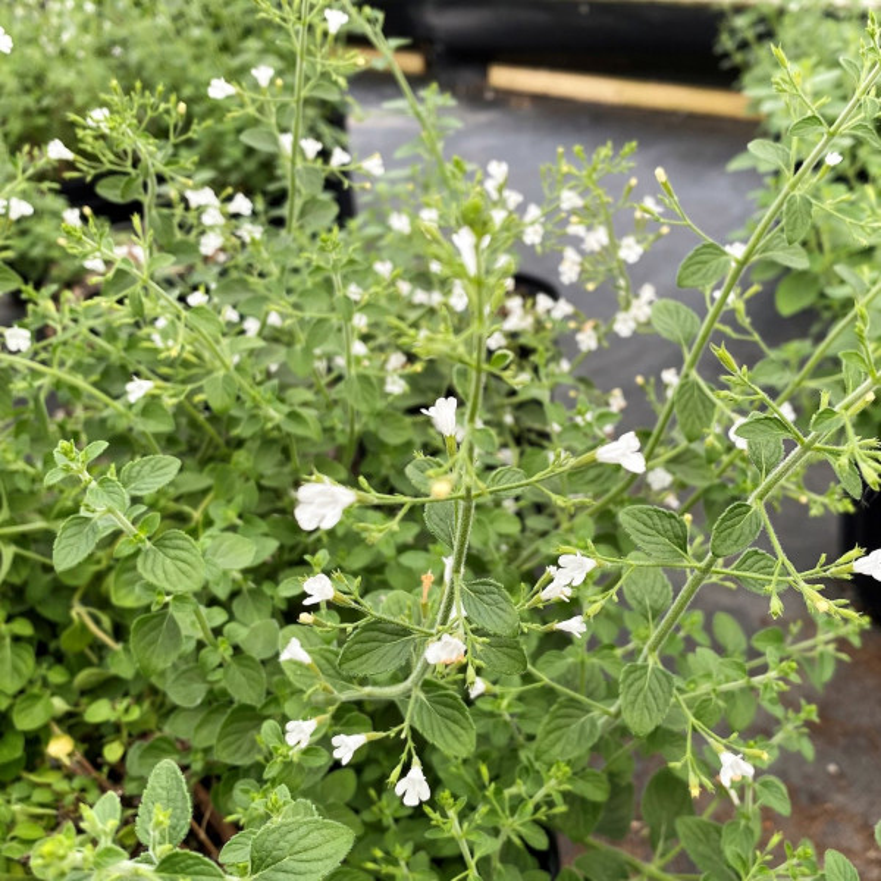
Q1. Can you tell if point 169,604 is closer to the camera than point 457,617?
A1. nope

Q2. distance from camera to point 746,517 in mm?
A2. I'd estimate 270 millimetres.

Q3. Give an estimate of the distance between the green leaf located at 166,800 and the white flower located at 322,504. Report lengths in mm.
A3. Best guess: 70 millimetres.

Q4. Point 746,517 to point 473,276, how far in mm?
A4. 88 millimetres

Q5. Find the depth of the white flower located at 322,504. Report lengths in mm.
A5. Its depth is about 242 millimetres.

